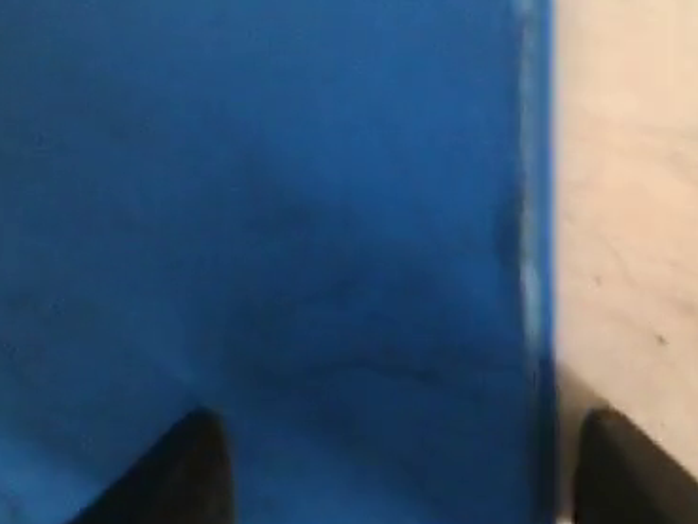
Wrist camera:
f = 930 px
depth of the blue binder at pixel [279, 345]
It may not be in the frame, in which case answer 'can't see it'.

12.0 centimetres.

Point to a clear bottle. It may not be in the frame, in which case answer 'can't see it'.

can't see it

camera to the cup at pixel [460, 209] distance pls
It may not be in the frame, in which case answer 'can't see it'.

can't see it

